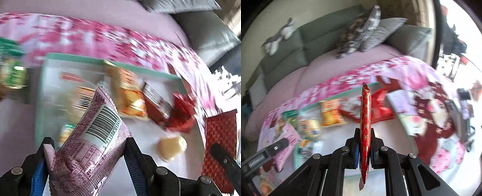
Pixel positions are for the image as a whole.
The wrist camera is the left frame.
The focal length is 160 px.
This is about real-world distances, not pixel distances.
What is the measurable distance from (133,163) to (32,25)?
327 mm

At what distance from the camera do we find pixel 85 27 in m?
0.339

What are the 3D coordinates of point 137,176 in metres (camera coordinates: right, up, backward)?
(0.012, -0.048, -0.089)

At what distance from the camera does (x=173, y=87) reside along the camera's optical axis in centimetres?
36.1

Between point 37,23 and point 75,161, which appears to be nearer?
point 75,161

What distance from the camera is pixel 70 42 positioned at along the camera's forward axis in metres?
0.292

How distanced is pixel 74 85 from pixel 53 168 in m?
0.115

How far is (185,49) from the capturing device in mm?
548

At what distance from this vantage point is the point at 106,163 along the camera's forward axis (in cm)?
10.3

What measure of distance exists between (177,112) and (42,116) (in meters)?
0.233

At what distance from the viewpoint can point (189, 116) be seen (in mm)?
268

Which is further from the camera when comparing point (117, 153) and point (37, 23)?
point (37, 23)

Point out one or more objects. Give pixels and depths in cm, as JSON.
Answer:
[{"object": "orange bag", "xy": [130, 96], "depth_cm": 23.6}, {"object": "pink snack bag", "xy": [88, 155], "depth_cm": 9.5}, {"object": "yellow cake", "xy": [171, 147], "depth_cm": 24.2}, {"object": "green tray", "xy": [39, 104], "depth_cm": 17.3}]

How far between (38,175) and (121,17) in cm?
46.9

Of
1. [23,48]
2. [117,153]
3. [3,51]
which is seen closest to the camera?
[117,153]

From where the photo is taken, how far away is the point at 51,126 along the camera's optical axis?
0.175 metres

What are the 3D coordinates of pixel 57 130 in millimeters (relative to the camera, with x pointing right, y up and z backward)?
(-75, -40, -175)

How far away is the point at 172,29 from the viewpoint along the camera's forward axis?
577 millimetres
